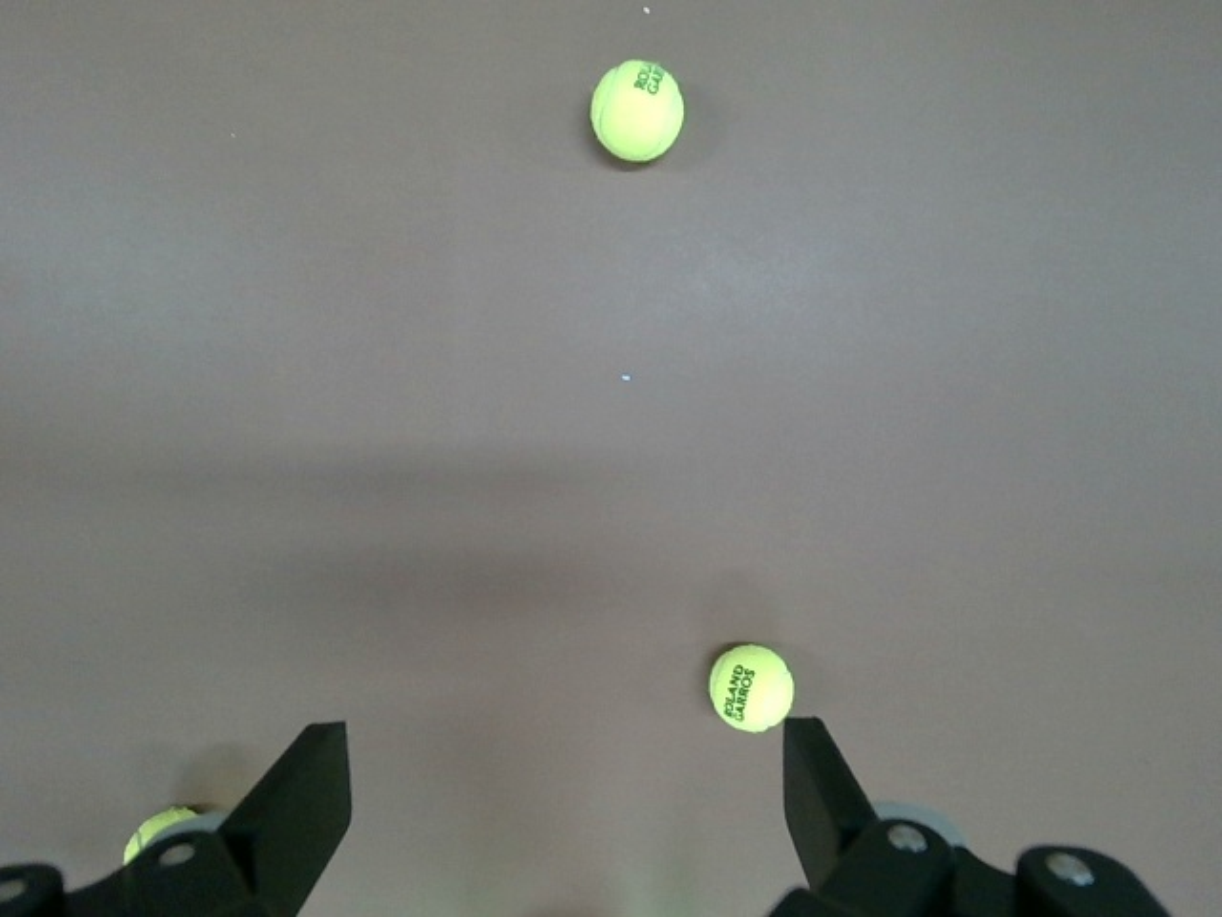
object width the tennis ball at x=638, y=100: 6.6 cm
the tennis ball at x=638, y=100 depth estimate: 51.6 cm
